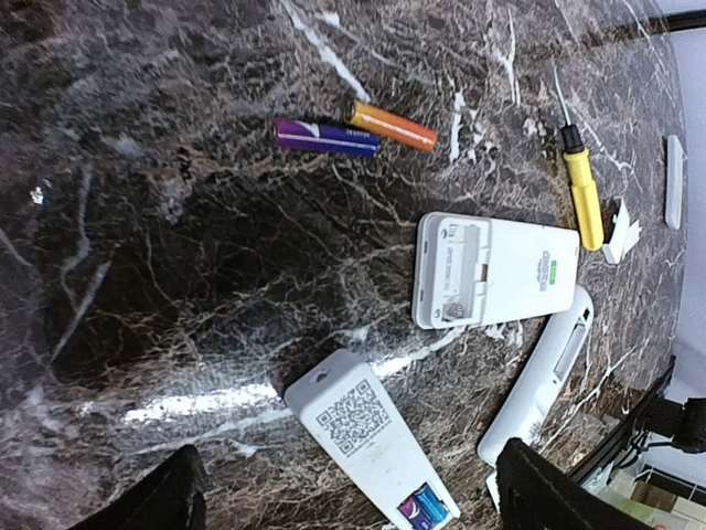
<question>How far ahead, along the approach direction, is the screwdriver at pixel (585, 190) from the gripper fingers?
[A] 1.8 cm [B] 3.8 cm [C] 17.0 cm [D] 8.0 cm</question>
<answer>C</answer>
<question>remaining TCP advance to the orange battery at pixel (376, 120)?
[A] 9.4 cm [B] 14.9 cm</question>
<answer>A</answer>
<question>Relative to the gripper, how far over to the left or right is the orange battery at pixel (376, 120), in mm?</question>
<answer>10 mm right</answer>
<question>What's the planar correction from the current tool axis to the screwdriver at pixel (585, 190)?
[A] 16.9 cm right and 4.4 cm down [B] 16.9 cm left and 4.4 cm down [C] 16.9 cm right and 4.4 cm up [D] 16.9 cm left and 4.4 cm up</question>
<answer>C</answer>
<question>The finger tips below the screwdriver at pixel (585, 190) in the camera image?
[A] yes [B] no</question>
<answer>A</answer>
